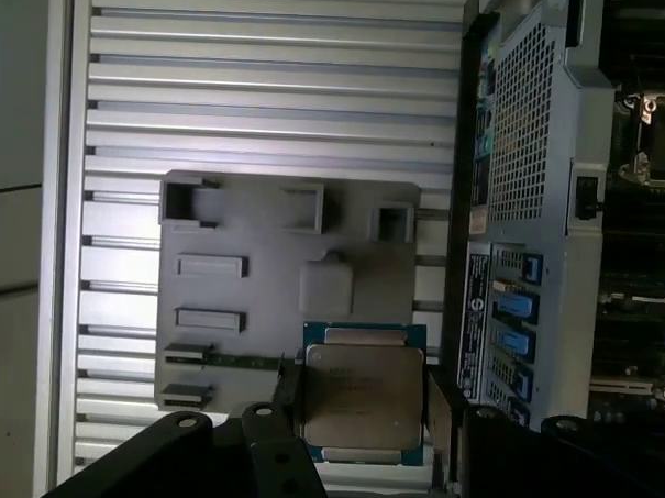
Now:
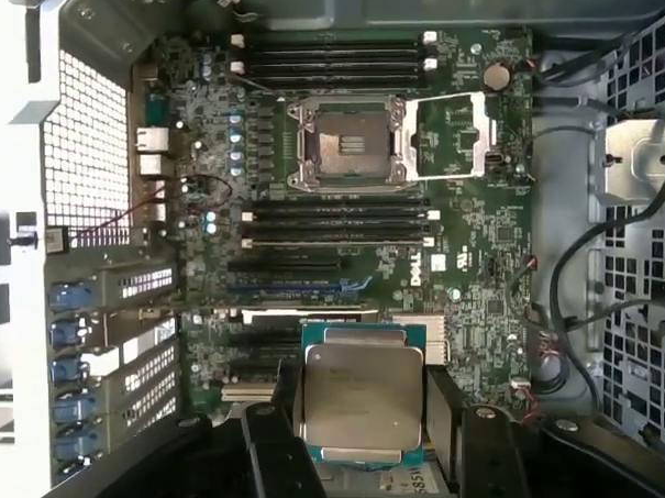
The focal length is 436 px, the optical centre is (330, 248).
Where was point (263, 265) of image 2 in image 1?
hidden
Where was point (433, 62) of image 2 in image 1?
out of view
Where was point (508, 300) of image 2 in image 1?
out of view
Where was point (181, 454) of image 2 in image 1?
on the gripper
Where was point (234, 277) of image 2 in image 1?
hidden
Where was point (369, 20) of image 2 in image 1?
out of view
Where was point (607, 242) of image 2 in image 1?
out of view
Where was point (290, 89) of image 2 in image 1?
[630, 79]
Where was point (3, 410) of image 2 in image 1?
hidden
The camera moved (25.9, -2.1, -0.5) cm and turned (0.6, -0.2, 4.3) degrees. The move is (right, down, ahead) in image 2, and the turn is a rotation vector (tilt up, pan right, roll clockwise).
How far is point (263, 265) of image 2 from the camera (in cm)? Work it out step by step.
In image 1: hidden, so can't triangulate
Estimated depth ≈ 34.5 cm
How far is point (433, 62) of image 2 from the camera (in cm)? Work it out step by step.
In image 1: out of view, so can't triangulate
Estimated depth ≈ 32.5 cm
